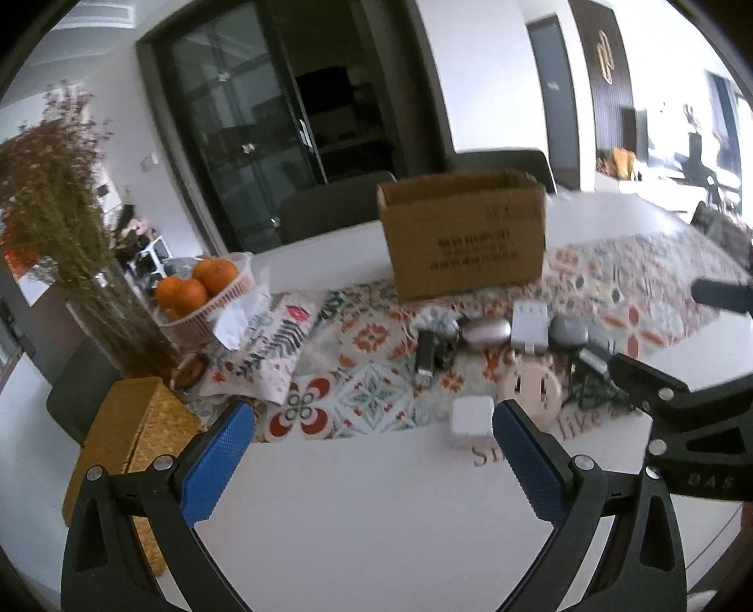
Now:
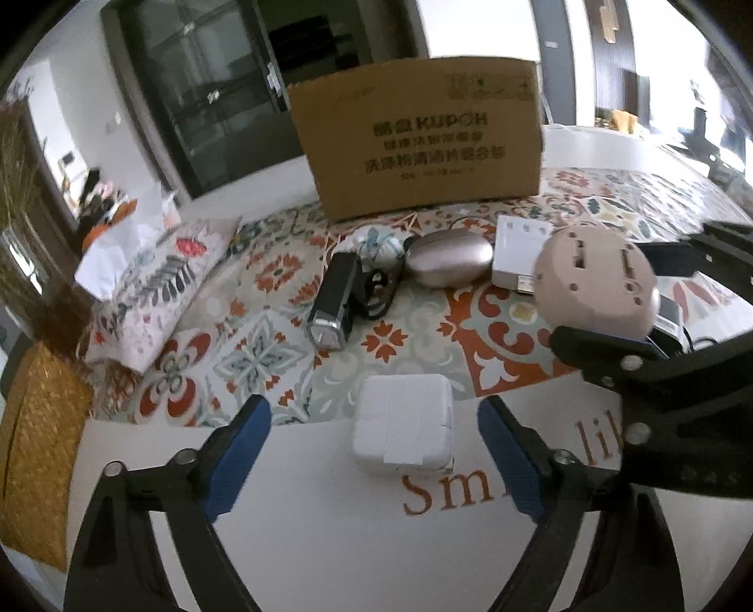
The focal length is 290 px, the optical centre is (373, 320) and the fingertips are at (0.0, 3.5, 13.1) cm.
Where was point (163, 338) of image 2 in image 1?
[290, 381]
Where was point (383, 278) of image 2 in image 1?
[448, 345]
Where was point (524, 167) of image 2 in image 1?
[531, 263]
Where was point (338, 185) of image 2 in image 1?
[410, 277]
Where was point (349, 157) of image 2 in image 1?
[420, 259]
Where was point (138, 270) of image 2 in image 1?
[261, 329]
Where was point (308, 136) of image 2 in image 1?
[394, 243]
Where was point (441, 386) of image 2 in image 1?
[490, 401]
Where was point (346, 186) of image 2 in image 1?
[415, 278]
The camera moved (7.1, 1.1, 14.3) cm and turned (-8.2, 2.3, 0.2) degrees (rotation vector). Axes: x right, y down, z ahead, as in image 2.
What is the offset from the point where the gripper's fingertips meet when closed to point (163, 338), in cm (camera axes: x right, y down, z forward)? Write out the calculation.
Same point in image 1: (290, 381)
Lens distortion: too large to triangulate
Depth by eye ≈ 21.1 cm
Right of the camera ≈ -19.0 cm
Down from the camera ≈ 1.6 cm
From the fingertips = (right, down, depth) - fingertips = (-19.0, 1.6, 21.1) - (0.0, 3.5, 13.1) = (-19.0, -1.9, 8.0) cm
Is that point where the fingertips would close? no
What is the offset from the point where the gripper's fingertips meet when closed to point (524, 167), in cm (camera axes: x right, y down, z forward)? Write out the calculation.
Same point in image 1: (531, 263)
Lens distortion: too large to triangulate
Depth by eye ≈ 22.8 cm
Right of the camera ≈ 14.8 cm
Down from the camera ≈ -15.0 cm
From the fingertips = (right, down, depth) - fingertips = (14.8, -15.0, 22.8) - (0.0, 3.5, 13.1) = (14.8, -18.5, 9.7) cm
Is that point where the fingertips would close? no
